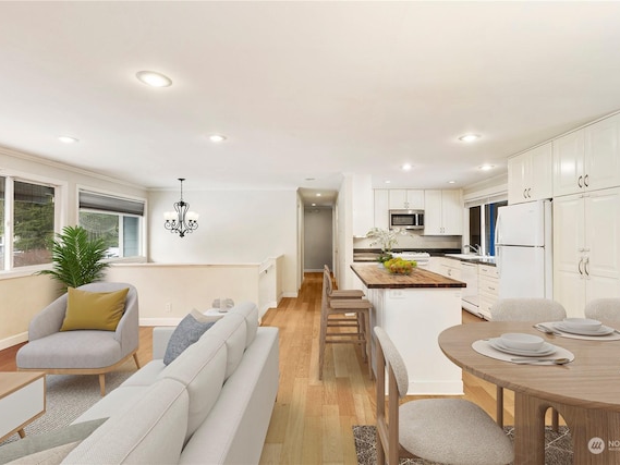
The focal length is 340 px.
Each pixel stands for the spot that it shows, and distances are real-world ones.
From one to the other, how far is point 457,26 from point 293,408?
8.49ft

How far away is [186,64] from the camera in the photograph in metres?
2.02

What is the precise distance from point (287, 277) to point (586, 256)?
17.0 feet

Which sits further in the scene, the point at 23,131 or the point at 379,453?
the point at 23,131

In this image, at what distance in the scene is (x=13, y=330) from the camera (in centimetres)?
417

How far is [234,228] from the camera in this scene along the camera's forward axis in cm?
731

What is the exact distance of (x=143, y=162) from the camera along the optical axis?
4725 millimetres

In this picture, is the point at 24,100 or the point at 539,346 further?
the point at 24,100

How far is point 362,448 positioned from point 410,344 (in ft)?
3.17

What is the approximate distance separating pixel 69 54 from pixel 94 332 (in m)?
2.12

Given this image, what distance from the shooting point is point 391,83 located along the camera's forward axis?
2224 millimetres

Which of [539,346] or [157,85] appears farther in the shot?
[157,85]

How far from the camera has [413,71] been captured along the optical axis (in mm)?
2063

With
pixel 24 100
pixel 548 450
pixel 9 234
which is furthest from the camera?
pixel 9 234

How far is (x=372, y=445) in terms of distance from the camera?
2052 millimetres

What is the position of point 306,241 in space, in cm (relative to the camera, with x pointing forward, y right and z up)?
(1195, -10, -30)

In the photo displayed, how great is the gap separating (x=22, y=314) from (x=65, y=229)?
1.11 m

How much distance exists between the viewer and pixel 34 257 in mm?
4583

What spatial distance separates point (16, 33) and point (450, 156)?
4.02 metres

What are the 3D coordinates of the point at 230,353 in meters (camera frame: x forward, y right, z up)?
(1.62, -0.37, -0.56)

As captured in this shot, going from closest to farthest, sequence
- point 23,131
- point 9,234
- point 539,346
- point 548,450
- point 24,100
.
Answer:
point 539,346
point 548,450
point 24,100
point 23,131
point 9,234

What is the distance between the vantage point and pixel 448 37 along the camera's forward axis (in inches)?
67.2

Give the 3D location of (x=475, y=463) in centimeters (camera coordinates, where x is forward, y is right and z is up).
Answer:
(121, 59, -83)
